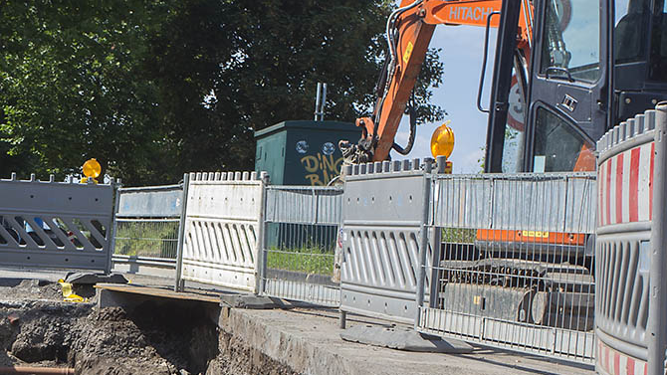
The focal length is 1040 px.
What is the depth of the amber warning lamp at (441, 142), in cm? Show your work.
Opposite edges: (446, 122), (446, 158)
Real size: about 34.4 cm
Size in pixels = 158 - 122 = 36 px
Distance = focal length * real size / size in pixels = 1040 * 34.4 / 36 = 993.8 cm
